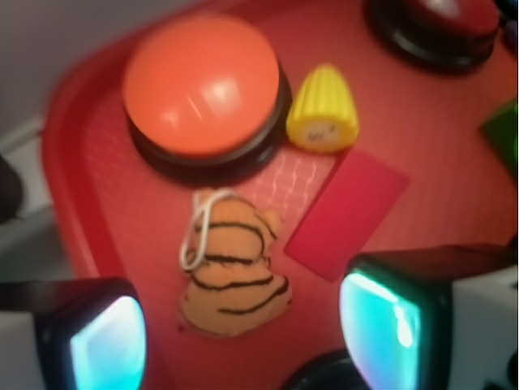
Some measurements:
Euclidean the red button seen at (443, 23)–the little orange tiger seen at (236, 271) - 16 centimetres
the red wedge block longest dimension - 6 centimetres
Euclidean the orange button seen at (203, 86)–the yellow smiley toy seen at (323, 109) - 5 centimetres
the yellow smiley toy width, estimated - 3 centimetres
